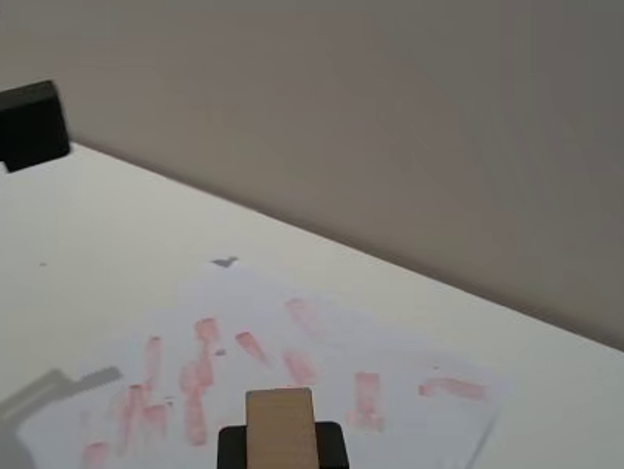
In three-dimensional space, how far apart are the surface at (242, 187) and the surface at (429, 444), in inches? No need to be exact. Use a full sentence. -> The vector from the surface at (242, 187) to the surface at (429, 444) has a length of 10 in.
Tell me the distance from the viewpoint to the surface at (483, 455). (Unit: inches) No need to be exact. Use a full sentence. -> The distance between the lens and the surface at (483, 455) is 12 in.
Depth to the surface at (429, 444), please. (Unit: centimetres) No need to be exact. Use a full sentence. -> From the lens, the surface at (429, 444) is about 31 cm away.
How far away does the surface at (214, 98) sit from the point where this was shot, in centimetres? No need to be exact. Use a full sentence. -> The estimated depth of the surface at (214, 98) from the camera is 45 cm.
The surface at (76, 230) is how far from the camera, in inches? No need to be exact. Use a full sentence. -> The camera sees the surface at (76, 230) at a depth of 17 in.
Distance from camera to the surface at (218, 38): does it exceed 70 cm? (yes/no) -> no
